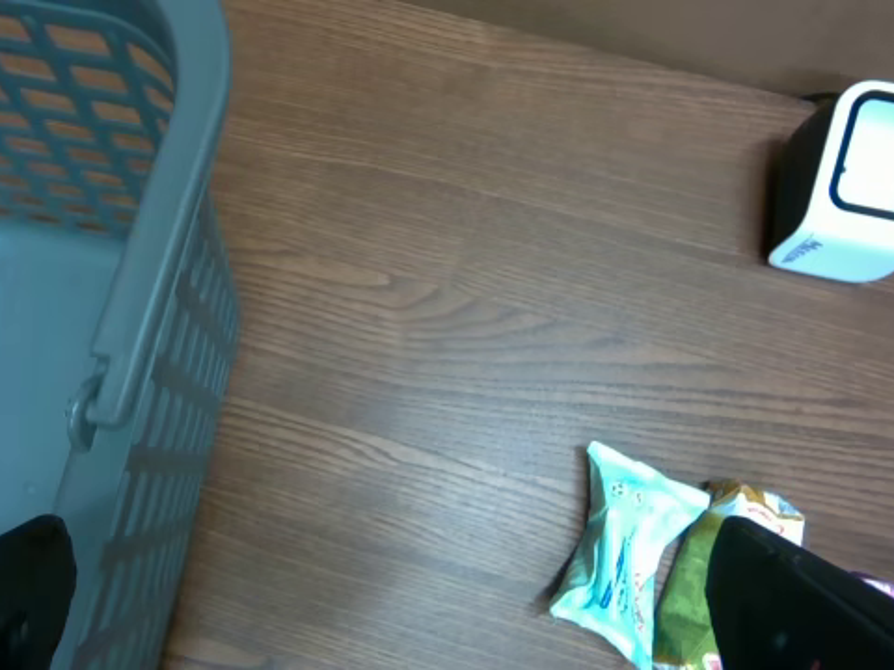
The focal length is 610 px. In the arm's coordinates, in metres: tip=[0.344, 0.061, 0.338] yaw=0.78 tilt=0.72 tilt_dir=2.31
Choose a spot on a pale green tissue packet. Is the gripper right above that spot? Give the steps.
Pale green tissue packet: at (645, 505)
Going straight down, the gripper lands at: (358, 513)
Offset right in the image ~ 0.192 m
Offset up in the image ~ 0.008 m
Image right, in the arm's axes = (cos(yaw), sin(yaw)) = (cos(0.78), sin(0.78)) = (0.711, 0.703)
Image up, in the arm's axes = (-sin(yaw), cos(yaw)) = (-0.703, 0.711)
Move = offset right * image right + offset up * image up = 0.192 * (0.711, 0.703) + 0.008 * (-0.703, 0.711) = (0.131, 0.141) m
Goal = tip + move = (0.344, 0.061) + (0.131, 0.141) = (0.475, 0.202) m
Length of the move = sqrt(0.131**2 + 0.141**2) = 0.192 m
Lined up (within 0.02 m)? 0.192 >= 0.02, so no
